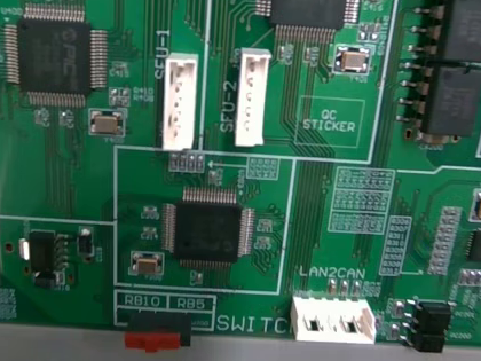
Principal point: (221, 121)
Determine the vector, in inches, from the camera's origin to the white connector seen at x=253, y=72, with components along x right, y up, z backward. -> 0.2, 0.3, -2.3
